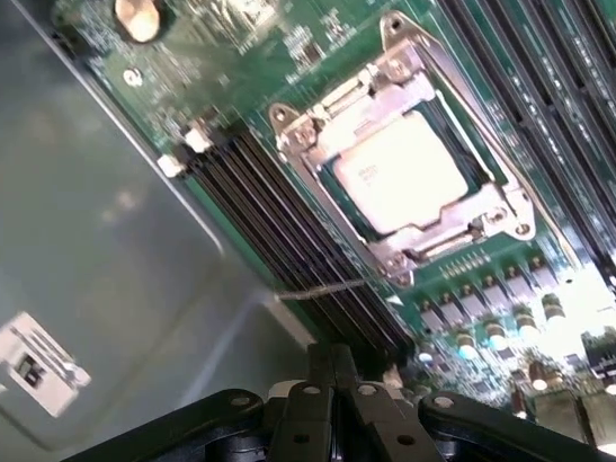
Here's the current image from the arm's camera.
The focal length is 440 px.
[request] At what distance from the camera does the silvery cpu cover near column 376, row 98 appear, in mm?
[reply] about 164 mm
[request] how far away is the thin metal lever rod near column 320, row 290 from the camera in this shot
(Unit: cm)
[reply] about 22.2 cm
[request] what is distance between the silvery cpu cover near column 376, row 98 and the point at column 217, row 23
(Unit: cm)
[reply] about 7.0 cm
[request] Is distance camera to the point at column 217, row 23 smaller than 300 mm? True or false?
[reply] true
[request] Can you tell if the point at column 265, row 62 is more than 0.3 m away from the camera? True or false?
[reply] false
